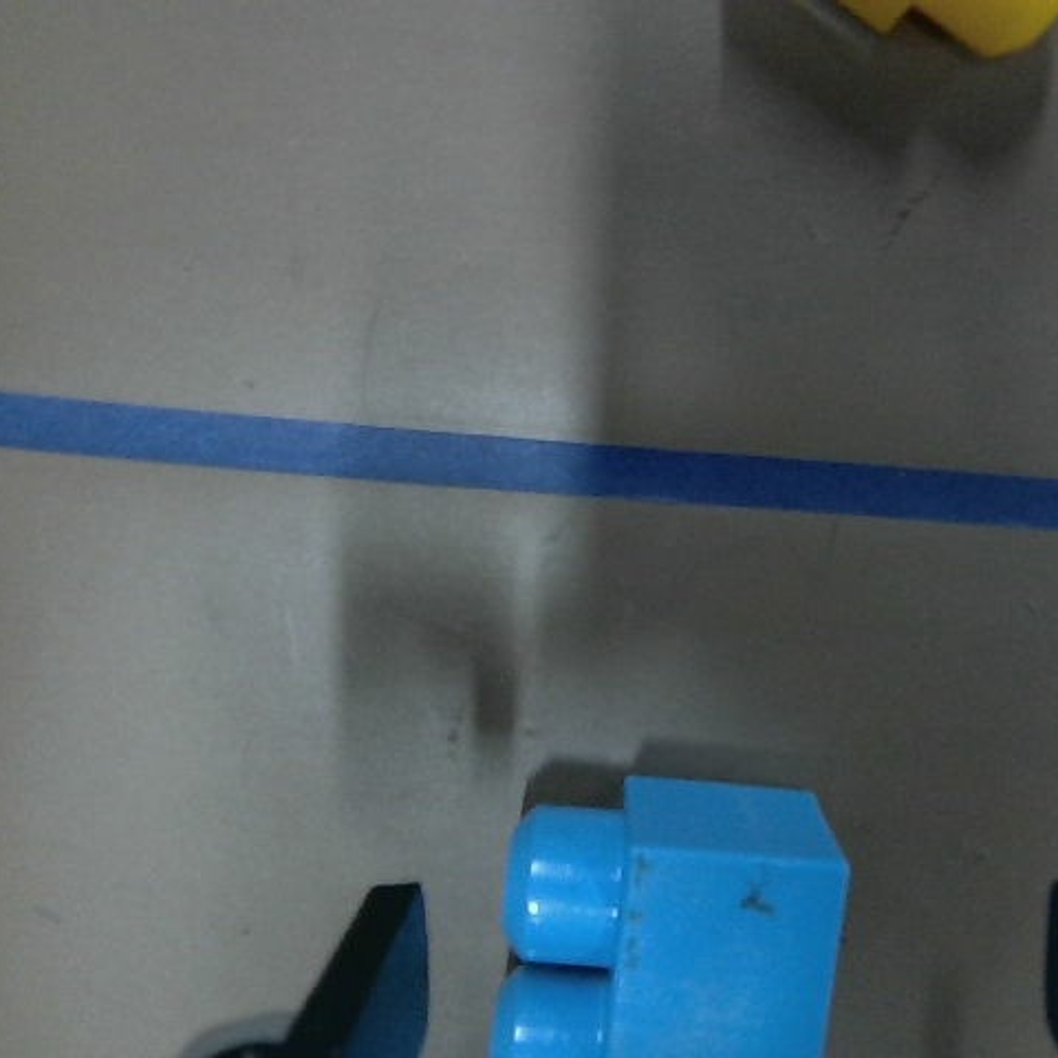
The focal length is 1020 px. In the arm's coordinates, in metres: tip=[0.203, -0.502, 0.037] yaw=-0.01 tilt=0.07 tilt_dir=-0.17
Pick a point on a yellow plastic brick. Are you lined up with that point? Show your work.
Yellow plastic brick: pixel (1008, 34)
Where the gripper would land: (735, 869)
Error right in the image: about 0.047 m
Error up in the image: about 0.134 m
Image right, in the arm's axes = (cos(yaw), sin(yaw)) = (cos(-0.01), sin(-0.01)) = (1.000, -0.010)
Image up, in the arm's axes = (-sin(yaw), cos(yaw)) = (0.010, 1.000)
Move = error right * image right + error up * image up = 0.047 * (1.000, -0.010) + 0.134 * (0.010, 1.000) = (0.048, 0.134) m
Goal = tip + move = (0.203, -0.502) + (0.048, 0.134) = (0.251, -0.368) m
Length of the move = sqrt(0.048^2 + 0.134^2) = 0.142 m
Lined up (within 0.02 m)? 0.142 >= 0.02, so no
